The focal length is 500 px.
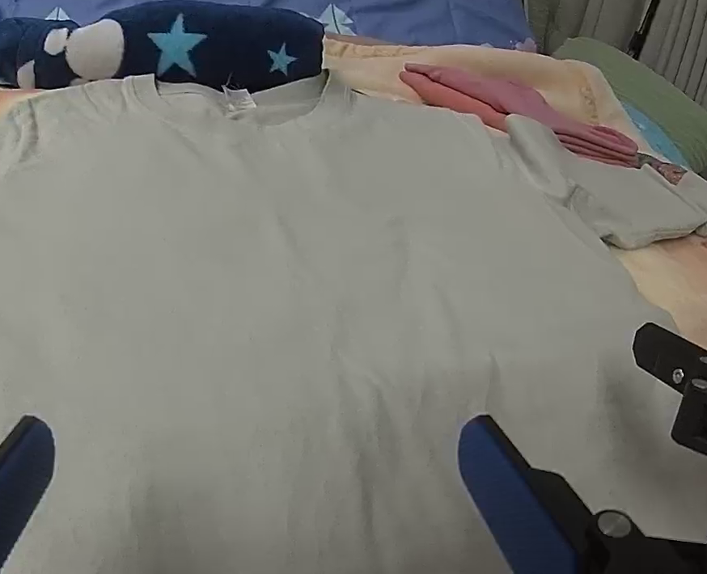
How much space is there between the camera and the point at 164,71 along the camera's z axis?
0.390m

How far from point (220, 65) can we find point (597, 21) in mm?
1386

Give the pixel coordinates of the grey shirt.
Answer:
(221, 284)

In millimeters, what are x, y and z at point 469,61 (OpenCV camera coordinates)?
(199, -353, 725)

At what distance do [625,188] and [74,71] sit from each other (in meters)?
0.548

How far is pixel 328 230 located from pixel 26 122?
0.813ft

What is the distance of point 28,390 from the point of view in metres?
0.162

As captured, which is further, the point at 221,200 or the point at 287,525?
the point at 221,200

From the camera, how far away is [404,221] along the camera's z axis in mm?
315

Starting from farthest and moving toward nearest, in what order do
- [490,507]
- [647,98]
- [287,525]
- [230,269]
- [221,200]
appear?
[647,98]
[221,200]
[230,269]
[287,525]
[490,507]

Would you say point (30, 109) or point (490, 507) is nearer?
point (490, 507)

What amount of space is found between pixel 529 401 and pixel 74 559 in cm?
19.8

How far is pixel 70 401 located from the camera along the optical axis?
16.5 centimetres

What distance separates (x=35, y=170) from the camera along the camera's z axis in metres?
0.267

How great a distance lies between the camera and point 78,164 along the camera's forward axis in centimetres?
28.2

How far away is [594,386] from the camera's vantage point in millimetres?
238

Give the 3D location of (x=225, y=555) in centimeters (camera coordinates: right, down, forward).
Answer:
(-3.8, 8.8, 14.1)

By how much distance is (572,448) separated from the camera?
20.8 cm
